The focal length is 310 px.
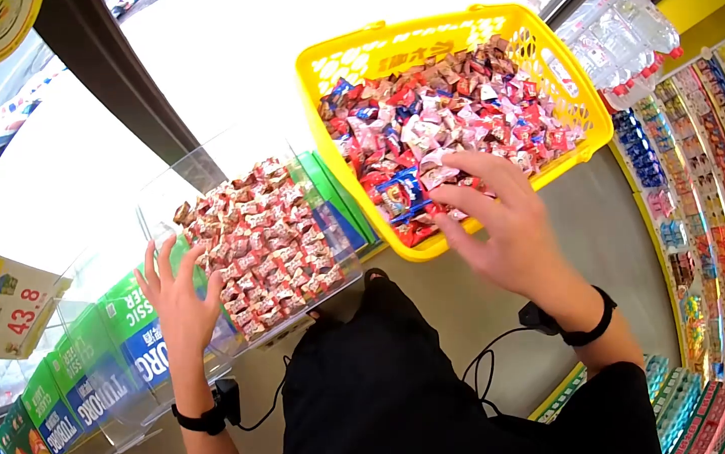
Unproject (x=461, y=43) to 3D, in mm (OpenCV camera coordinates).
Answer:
(175, -342, 476)

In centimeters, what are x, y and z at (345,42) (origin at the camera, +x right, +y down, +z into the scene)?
(-2.6, -24.5, 35.9)

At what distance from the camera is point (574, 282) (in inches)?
9.34

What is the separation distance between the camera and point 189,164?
52.6cm

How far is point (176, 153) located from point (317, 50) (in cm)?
29.0

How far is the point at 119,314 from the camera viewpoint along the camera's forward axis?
47.0cm

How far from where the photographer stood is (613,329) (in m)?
0.25

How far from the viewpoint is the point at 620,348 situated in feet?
0.80

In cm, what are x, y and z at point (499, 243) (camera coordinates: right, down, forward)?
(10.9, 1.2, 22.8)

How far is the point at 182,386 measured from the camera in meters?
0.30

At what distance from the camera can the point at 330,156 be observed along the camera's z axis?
0.34 metres

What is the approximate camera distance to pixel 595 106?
0.40 m

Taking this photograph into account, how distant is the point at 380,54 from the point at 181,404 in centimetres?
56.5

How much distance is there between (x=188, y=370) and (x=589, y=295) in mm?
460

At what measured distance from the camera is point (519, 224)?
21.8 centimetres
